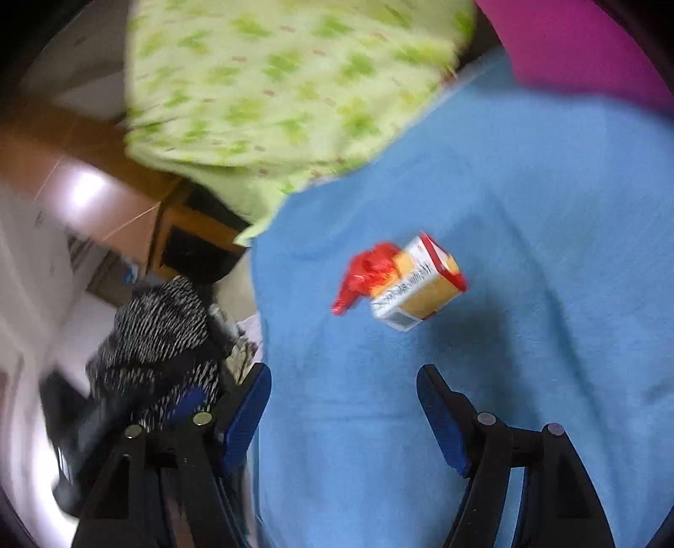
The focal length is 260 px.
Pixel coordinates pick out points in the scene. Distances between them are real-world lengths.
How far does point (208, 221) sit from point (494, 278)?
93.0 centimetres

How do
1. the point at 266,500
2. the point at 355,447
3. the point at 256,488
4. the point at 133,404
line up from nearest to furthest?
the point at 355,447 → the point at 266,500 → the point at 256,488 → the point at 133,404

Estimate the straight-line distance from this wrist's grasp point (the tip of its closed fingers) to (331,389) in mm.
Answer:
210

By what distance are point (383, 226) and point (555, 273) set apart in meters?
0.257

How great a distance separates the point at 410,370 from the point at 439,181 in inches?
9.52

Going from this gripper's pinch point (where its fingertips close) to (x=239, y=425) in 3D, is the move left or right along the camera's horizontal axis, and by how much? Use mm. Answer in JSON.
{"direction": "left", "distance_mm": 36}

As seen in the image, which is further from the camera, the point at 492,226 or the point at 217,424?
the point at 492,226

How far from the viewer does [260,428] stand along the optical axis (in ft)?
1.435

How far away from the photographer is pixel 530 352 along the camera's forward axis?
0.489ft

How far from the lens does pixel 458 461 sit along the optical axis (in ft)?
0.209

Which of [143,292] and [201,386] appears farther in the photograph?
[143,292]

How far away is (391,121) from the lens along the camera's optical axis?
0.522 meters

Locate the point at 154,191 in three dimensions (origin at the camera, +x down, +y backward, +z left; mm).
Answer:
(-392, -710, 689)

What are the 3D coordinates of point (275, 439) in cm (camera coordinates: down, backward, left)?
(23.8, -37.9, 11.1)

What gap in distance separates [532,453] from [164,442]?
12.2 centimetres

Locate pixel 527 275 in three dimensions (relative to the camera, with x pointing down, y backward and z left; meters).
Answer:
(-0.018, -0.170, -0.151)

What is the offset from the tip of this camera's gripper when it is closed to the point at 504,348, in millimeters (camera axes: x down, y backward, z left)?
(3, -40, -125)

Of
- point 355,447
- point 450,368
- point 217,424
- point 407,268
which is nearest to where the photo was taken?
point 217,424

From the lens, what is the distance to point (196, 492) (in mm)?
43

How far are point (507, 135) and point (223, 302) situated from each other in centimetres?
87.4

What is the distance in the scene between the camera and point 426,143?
14.39 inches

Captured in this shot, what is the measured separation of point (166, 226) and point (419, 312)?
937mm

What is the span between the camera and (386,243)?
0.276m

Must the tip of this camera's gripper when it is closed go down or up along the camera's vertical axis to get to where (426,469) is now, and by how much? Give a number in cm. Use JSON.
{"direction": "down", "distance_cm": 11.1}

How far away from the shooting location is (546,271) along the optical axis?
155mm

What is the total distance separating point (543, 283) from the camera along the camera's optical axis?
0.512 feet

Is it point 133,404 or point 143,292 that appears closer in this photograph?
point 133,404
